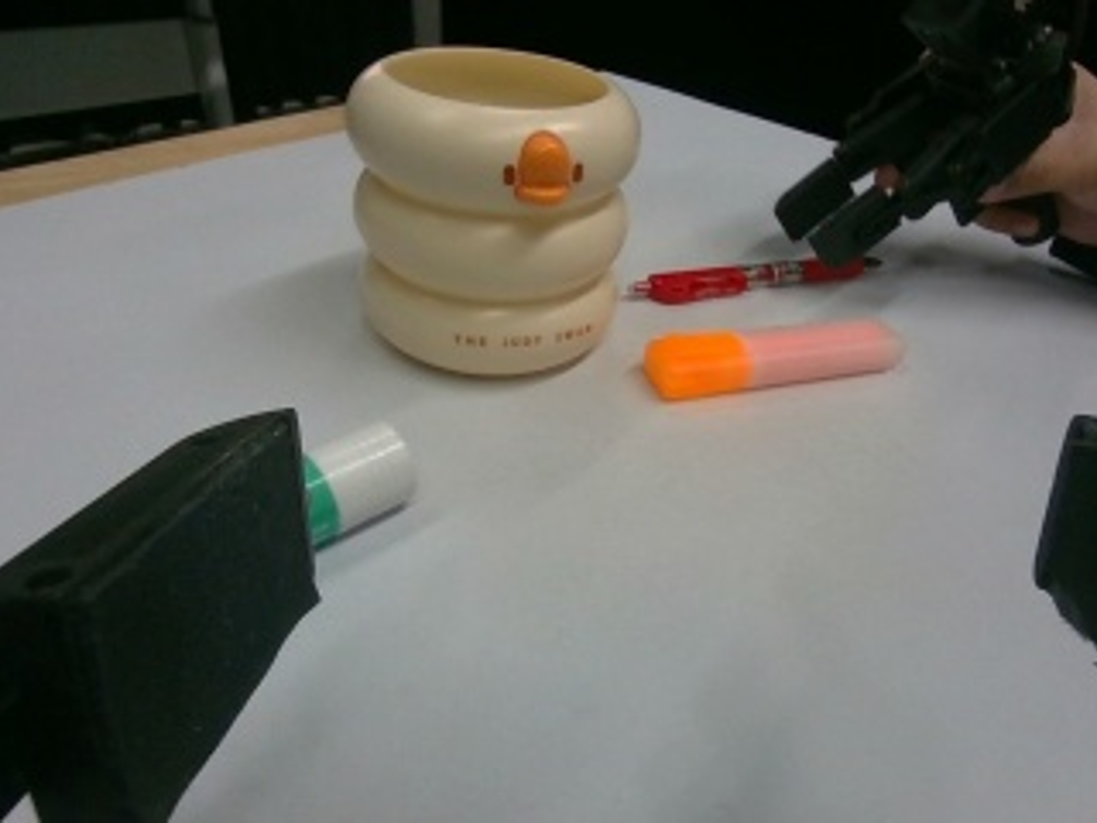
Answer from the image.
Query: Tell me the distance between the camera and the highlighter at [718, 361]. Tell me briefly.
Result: About 289 mm.
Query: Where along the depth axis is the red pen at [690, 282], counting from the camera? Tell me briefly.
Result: The red pen at [690, 282] sits about 352 mm away.
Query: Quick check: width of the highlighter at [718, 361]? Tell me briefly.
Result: The highlighter at [718, 361]: about 23 mm.
